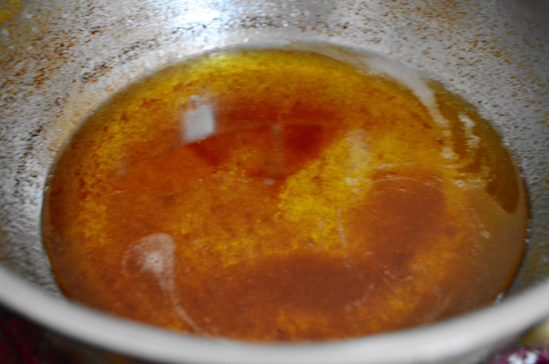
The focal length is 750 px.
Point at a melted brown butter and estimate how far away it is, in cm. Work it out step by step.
Pixel: (284, 200)
Endpoints: (46, 197), (524, 204)
Size in the image = sqrt((524 - 46)^2 + (204 - 197)^2) = 478 px
Actual size: about 16.0 cm
Depth = focal length * actual size / size in the image = 750 * 16.0 / 478 = 25.1 cm
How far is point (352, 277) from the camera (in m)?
0.230
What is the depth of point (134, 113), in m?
0.288
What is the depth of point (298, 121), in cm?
27.9
